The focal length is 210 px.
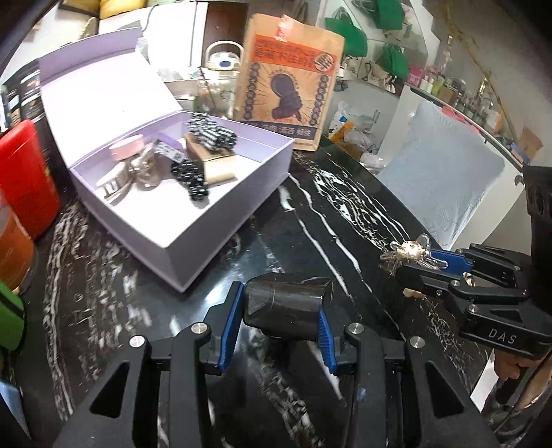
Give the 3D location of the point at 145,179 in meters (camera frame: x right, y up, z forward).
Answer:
(-0.165, 0.069, 0.228)

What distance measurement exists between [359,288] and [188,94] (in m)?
0.449

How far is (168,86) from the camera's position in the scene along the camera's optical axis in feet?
1.009

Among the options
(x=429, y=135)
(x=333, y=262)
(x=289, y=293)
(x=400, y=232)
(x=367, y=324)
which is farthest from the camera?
(x=429, y=135)

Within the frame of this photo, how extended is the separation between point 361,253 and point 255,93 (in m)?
0.277

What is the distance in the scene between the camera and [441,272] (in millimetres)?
112

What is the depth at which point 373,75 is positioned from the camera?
5.485 ft

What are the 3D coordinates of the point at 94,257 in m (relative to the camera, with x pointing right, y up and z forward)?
(-0.192, -0.026, 0.163)

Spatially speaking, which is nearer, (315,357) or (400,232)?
(315,357)

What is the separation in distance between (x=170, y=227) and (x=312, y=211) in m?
0.167

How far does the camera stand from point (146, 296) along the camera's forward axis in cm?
15.4

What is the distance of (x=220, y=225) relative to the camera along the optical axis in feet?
0.595

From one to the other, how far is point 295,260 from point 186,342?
0.150 m

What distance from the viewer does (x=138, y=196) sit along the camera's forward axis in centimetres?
22.7

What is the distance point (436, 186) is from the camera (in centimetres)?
60.9

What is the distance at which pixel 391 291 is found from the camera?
7.76 inches

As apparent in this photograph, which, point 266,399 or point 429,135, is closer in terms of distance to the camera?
point 266,399

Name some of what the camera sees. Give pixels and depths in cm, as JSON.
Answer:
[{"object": "dark translucent clip", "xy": [286, 303], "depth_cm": 10.2}, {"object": "black marble table", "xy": [310, 214], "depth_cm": 25.6}, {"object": "open lilac box", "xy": [214, 221], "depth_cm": 16.8}]
